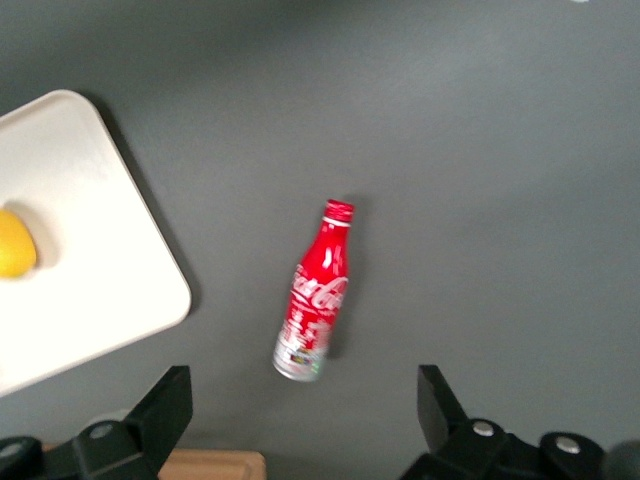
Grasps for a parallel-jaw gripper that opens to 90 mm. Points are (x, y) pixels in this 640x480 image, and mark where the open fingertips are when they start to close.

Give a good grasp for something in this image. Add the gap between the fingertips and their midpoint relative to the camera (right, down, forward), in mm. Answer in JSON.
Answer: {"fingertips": [[283, 279], [351, 297]], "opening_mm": 71, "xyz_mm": [-7, 49, 392]}

